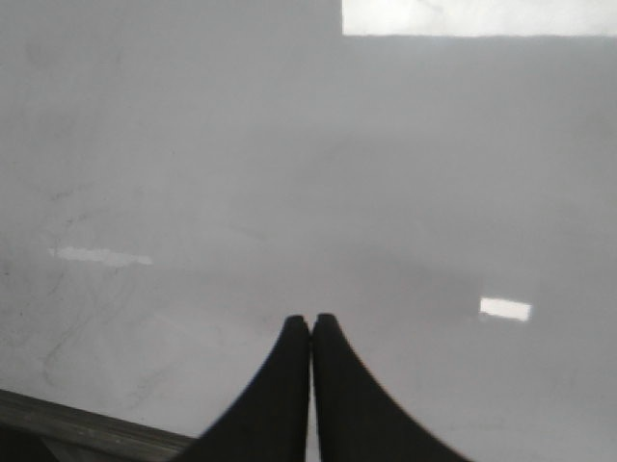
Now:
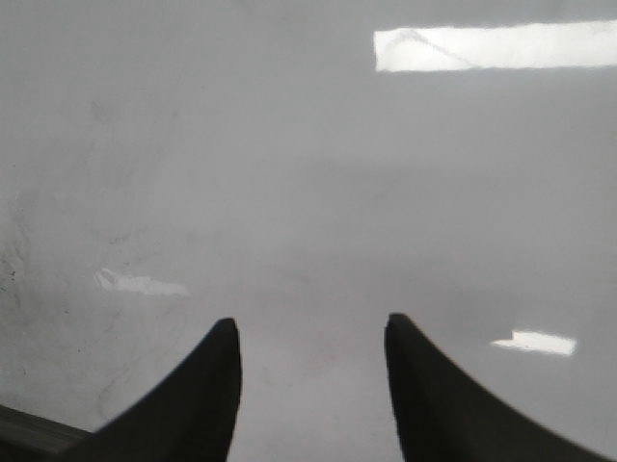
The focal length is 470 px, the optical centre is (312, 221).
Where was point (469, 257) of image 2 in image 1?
[428, 214]
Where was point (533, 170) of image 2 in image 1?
[495, 124]
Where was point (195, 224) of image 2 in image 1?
[143, 180]
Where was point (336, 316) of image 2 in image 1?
[293, 275]
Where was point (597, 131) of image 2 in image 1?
[560, 83]
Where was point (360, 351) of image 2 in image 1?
[316, 311]
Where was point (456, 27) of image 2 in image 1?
out of view
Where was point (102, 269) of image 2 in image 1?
[43, 228]
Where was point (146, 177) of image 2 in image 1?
[88, 129]
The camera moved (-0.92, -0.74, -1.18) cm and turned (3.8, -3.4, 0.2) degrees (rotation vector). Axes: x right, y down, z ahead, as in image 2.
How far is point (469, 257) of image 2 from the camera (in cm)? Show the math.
In image 1: (428, 214)
Lens distortion: small
Without the rotation = (428, 214) rotated by (-3.8, 3.4, -0.2) degrees = (458, 245)
Disparity in y = 245 − 257 = -12 px
Pixels from centre = 245 − 221 = 24 px
Depth = (focal length × move down − pixels from centre × move ahead) / disparity = (470 × (-0.74) − 24 × (-1.18)) / (-12) = (-347.8 − (-28.32)) / (-12) = -319.48 / (-12) = 26.6 cm
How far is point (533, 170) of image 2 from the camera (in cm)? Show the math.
In image 1: (495, 124)
Lens distortion: small
Without the rotation = (495, 124) rotated by (-3.8, 3.4, -0.2) degrees = (525, 153)
Disparity in y = 153 − 170 = -17 px
Pixels from centre = 153 − 221 = -68 px
Depth = (focal length × move down − pixels from centre × move ahead) / disparity = (470 × (-0.74) − (-68) × (-1.18)) / (-17) = (-347.8 − 80.24) / (-17) = -428.04 / (-17) = 25.2 cm
